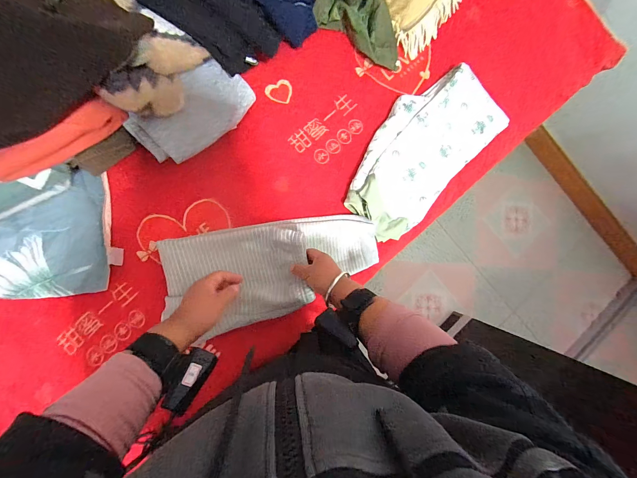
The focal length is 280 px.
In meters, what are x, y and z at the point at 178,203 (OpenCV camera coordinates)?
(-0.281, -0.071, 0.564)

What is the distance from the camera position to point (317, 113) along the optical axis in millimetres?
609

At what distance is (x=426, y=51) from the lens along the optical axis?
628 mm

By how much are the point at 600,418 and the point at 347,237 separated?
868 millimetres

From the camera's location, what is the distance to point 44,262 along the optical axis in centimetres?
49.3

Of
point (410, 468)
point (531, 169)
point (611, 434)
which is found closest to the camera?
point (410, 468)

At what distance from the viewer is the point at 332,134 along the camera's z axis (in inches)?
23.99

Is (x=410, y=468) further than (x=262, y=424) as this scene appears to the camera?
No

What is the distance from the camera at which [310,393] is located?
21.5 centimetres

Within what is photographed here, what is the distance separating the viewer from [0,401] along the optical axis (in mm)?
516

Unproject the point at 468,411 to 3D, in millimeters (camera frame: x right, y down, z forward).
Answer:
(145, 167, 277)

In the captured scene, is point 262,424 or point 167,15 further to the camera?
point 167,15

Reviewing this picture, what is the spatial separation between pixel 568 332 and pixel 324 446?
5.702 ft

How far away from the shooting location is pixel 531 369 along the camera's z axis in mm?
950

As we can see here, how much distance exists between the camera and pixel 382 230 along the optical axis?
1.964ft

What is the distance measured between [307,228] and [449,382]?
363 mm

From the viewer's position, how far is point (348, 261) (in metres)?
0.59

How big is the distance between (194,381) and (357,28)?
2.239ft

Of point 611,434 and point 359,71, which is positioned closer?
point 359,71

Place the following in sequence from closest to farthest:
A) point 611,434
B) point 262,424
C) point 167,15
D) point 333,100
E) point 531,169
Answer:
point 262,424 < point 167,15 < point 333,100 < point 611,434 < point 531,169

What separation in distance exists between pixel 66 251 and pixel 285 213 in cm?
40.2

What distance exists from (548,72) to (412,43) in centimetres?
32.7

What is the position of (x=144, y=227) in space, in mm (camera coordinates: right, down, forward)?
(-344, -23, 556)
